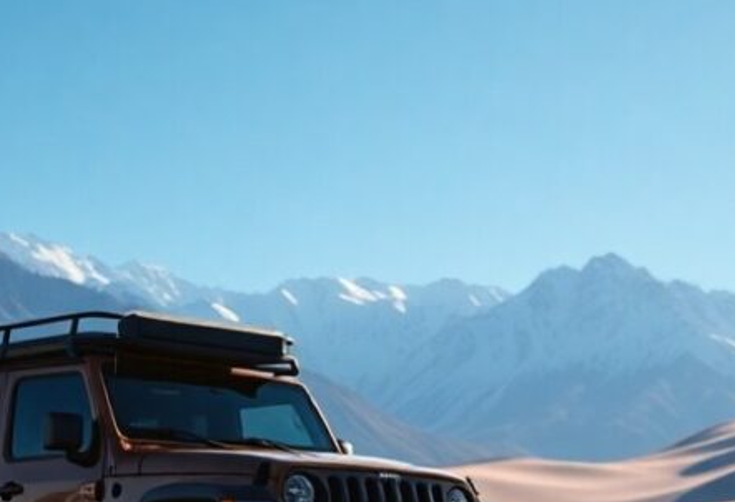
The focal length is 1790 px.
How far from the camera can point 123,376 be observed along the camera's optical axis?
34.9ft

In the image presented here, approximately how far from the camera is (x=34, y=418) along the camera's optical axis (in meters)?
10.8

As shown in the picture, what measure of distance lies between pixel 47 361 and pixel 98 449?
929mm

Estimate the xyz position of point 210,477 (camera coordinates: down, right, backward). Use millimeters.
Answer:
(1231, -852, -9655)

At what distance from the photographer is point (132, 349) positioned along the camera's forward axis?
10.7m

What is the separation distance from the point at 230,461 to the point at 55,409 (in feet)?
4.95

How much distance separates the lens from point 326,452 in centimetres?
1097

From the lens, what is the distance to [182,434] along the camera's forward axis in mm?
10581

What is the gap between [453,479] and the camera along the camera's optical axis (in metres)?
10.5

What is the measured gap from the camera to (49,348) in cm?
1083

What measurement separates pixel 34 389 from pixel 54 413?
101 cm

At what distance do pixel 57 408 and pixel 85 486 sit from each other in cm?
68

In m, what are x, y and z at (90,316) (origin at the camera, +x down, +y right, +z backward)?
(0.39, -1.66, -10.70)

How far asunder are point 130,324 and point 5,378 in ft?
3.44

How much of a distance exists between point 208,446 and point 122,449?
22.8 inches

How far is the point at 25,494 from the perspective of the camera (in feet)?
34.5

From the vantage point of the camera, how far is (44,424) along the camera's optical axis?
33.7 ft

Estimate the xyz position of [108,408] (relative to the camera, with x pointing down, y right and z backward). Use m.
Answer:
(0.90, -1.49, -10.26)
